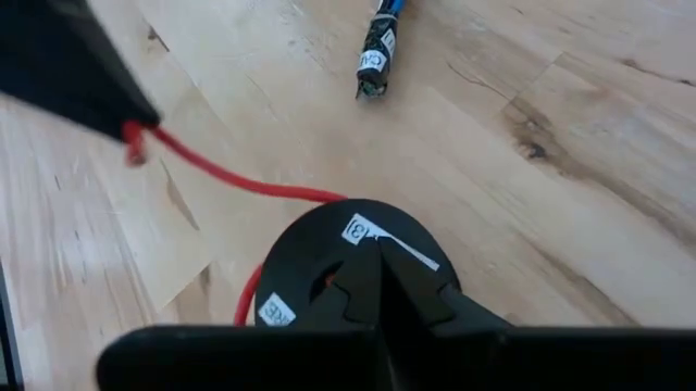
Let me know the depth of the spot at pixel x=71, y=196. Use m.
0.23 metres
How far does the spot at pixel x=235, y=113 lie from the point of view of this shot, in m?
0.20 metres
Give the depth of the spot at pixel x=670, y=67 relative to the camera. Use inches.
5 inches
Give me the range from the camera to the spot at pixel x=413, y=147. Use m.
0.15 metres
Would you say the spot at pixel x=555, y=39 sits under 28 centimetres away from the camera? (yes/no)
Yes
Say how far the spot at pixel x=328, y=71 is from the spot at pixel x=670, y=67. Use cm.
14 centimetres
